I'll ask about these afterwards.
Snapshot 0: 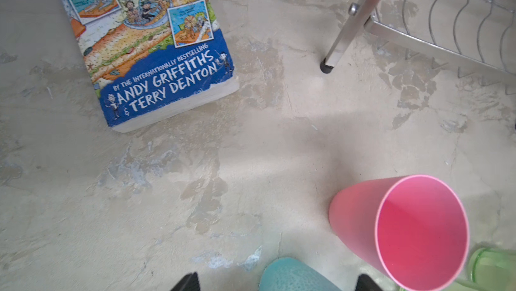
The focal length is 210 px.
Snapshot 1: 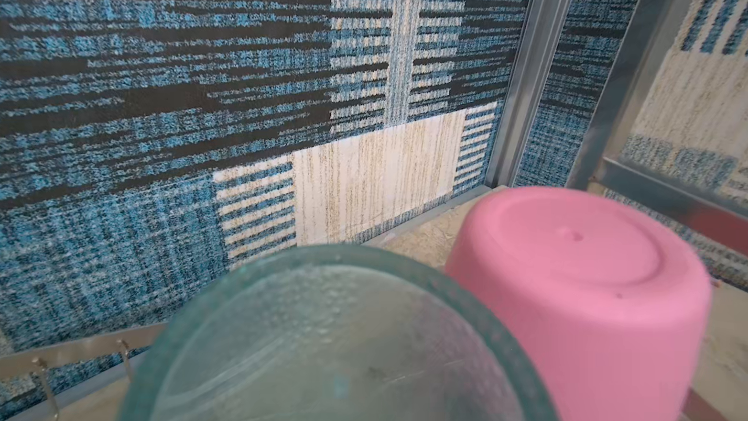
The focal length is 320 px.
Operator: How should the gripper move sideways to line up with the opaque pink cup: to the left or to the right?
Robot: Right
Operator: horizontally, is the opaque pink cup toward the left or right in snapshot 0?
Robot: Right
